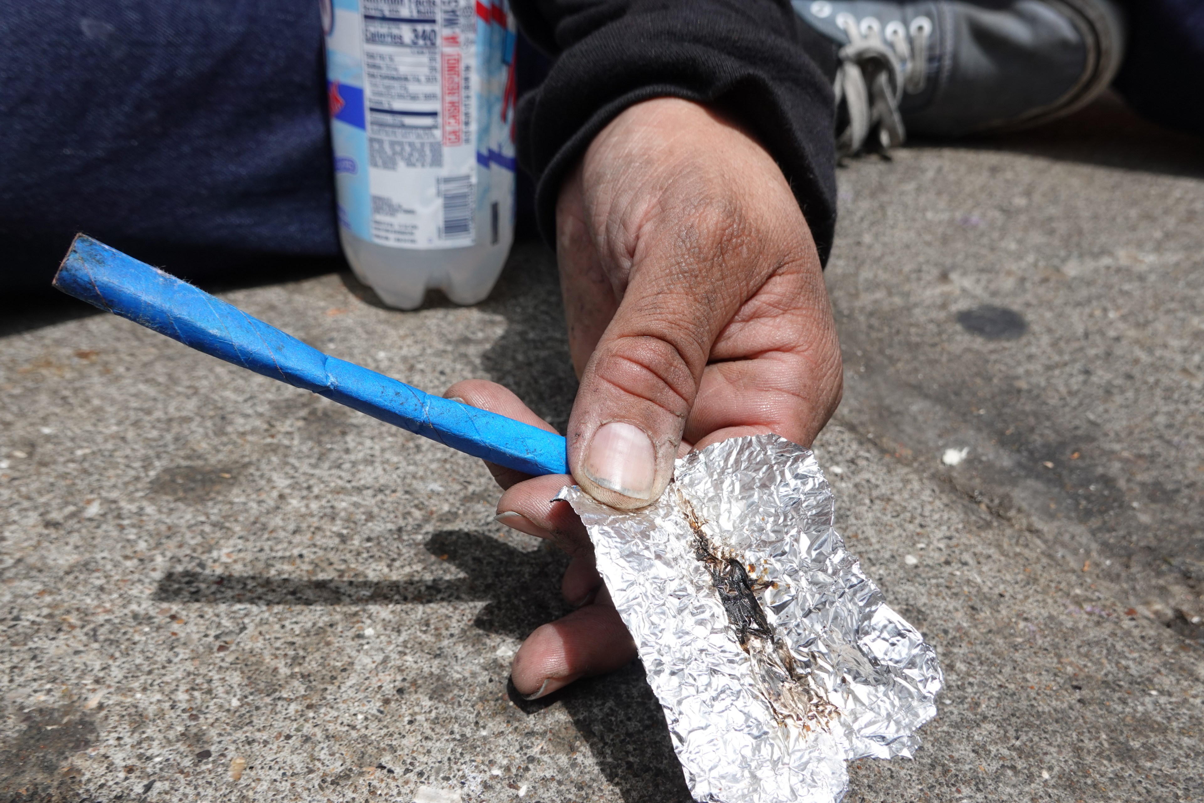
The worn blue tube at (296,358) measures 0.9 centimetres across.
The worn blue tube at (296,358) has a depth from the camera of 22.0 centimetres.
